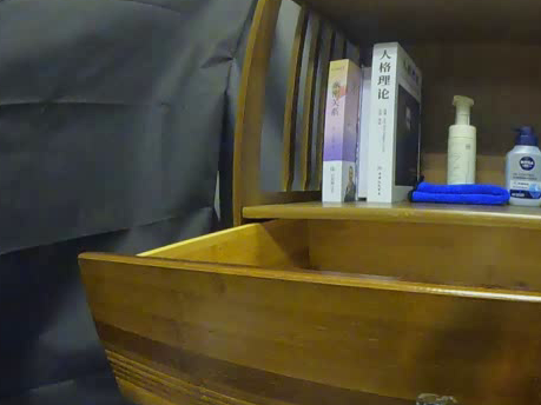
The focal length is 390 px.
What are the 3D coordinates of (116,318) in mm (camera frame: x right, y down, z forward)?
(-117, 82, 252)

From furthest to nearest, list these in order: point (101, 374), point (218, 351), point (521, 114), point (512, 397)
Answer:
point (101, 374), point (521, 114), point (218, 351), point (512, 397)

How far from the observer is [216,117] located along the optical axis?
106.5cm

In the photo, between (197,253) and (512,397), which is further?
(197,253)

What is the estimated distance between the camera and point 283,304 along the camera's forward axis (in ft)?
0.540

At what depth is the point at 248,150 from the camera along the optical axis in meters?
0.467

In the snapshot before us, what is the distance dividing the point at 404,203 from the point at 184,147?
0.707m

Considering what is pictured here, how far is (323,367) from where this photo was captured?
0.157 metres

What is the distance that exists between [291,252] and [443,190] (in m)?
0.227

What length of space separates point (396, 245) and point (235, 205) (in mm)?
201

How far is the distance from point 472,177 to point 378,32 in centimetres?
36.1

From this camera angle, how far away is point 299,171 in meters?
0.585

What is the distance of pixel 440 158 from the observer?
0.632 m

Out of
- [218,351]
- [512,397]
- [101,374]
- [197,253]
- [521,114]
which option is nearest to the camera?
[512,397]

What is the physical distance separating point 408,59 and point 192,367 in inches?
21.62

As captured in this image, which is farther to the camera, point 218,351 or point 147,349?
point 147,349

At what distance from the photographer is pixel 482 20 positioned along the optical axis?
0.515 m

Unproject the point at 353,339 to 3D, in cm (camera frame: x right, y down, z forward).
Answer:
(3.2, 6.5, 14.7)

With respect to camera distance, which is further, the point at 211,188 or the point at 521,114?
the point at 211,188

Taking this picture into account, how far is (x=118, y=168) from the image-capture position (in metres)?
0.929

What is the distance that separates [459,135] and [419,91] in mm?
133

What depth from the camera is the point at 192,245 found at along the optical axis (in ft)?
1.170

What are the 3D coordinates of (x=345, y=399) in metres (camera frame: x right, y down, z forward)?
(0.029, 0.102, 0.153)
